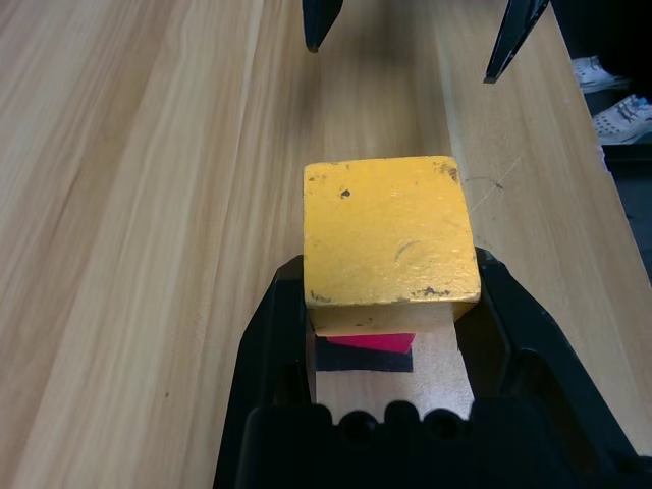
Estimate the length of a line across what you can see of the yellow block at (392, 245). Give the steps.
True size ≈ 3.9 cm
Opposite edges: (304, 250), (472, 241)
Size in the image = √((472 − 304)² + (250 − 241)²) = 168 px
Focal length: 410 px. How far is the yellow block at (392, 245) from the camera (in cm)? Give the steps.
Depth = focal length × true size / size in the image = 410 × 3.9 / 168 = 9.5 cm
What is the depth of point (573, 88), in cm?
27.1
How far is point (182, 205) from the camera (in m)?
0.246
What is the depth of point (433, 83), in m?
0.280
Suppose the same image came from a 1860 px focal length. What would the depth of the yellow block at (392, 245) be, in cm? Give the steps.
Depth = focal length × true size / size in the image = 1860 × 3.9 / 168 = 43.2 cm
